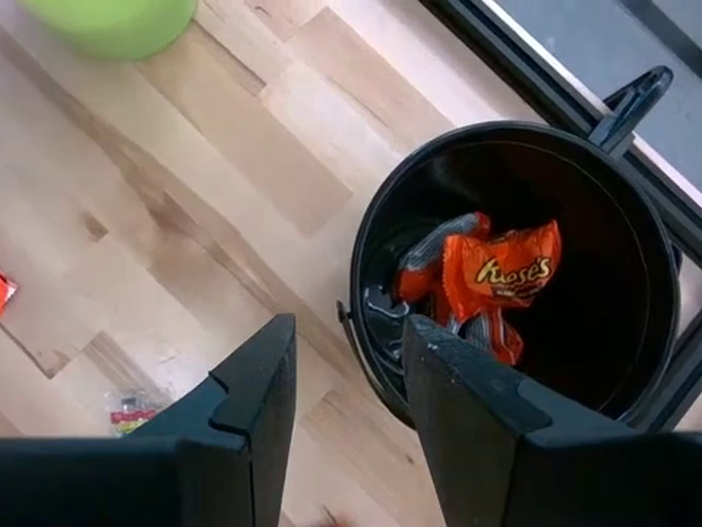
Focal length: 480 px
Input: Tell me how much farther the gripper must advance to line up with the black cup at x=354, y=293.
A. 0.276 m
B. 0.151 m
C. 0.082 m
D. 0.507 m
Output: C
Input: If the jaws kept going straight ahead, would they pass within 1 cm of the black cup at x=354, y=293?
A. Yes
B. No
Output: B
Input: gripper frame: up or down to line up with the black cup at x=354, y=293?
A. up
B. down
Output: B
